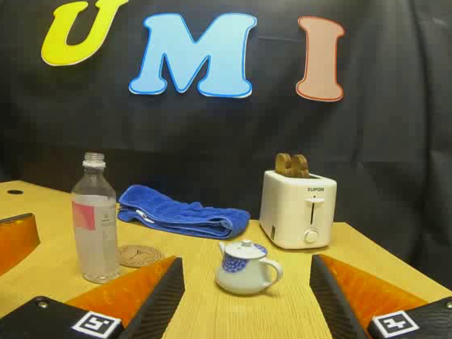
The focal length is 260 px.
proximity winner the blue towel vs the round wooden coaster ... round wooden coaster
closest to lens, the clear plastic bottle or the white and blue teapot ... clear plastic bottle
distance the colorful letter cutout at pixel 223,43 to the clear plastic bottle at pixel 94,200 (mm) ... 602
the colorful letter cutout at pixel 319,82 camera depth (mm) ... 735
